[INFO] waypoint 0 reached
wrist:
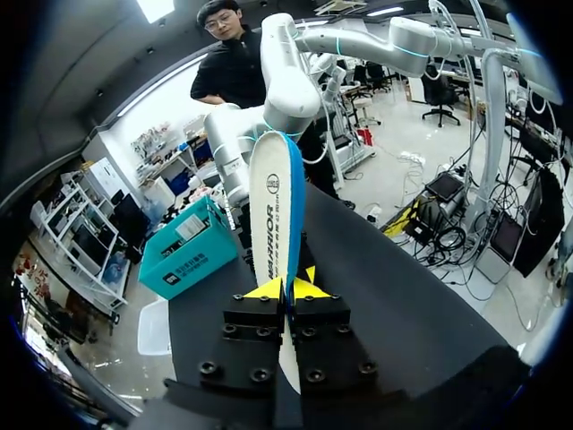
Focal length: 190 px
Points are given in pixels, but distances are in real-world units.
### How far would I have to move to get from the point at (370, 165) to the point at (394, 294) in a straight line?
Around 1.83 metres.

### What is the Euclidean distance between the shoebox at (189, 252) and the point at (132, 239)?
Estimated: 3.23 metres.

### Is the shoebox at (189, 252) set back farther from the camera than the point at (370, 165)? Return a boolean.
False

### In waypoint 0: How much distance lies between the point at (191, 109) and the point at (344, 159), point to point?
Looks like 3.67 metres.

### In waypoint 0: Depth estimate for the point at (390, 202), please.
Maybe 1.43 metres.

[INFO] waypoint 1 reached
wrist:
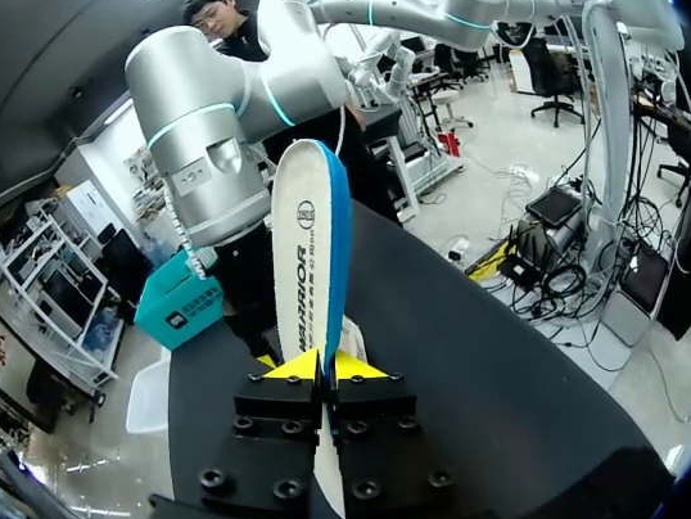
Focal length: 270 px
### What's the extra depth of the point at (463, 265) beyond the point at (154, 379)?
Approximately 0.56 metres.

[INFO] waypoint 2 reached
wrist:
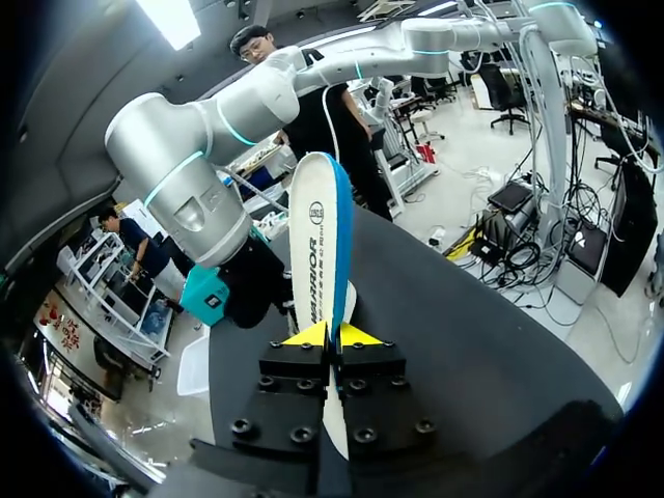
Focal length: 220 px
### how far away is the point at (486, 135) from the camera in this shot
The camera is 2.09 metres from the point at (486, 135).

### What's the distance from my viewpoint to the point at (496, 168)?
The camera is 1.60 metres from the point at (496, 168).

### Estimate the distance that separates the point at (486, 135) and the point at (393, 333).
That's roughly 2.99 metres.

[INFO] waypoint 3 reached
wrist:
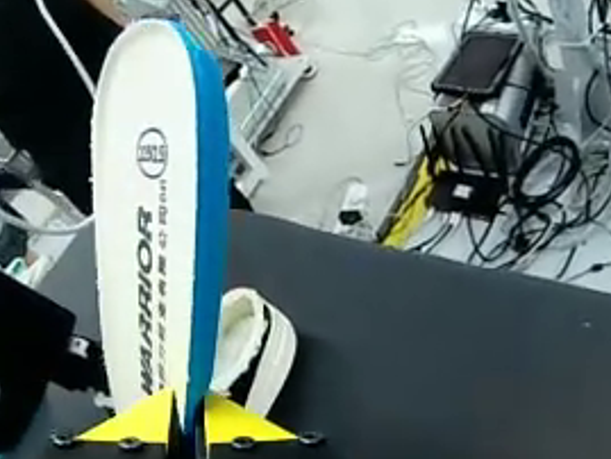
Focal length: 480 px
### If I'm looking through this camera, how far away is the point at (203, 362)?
0.11 metres from the camera.

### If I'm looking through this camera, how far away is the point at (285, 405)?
It's about 0.41 metres away.

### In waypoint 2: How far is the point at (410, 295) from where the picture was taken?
That's 0.40 metres.

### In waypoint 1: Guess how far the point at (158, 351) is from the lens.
Close to 2.03 metres.

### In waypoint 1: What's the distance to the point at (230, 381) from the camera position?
Roughly 0.48 metres from the viewpoint.

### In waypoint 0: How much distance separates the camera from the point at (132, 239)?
I'd estimate 2.51 metres.

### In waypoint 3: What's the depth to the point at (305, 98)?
The depth is 2.15 metres.

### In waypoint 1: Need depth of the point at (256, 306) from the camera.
Roughly 0.27 metres from the viewpoint.

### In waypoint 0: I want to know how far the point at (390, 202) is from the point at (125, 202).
Looks like 3.65 metres.

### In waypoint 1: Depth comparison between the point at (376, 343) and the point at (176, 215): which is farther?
It would be the point at (376, 343).

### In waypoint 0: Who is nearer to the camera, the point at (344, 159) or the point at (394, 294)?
The point at (394, 294), by the look of it.

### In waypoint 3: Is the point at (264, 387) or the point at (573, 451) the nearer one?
I'd say the point at (573, 451).

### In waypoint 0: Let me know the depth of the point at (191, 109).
About 3.43 metres.

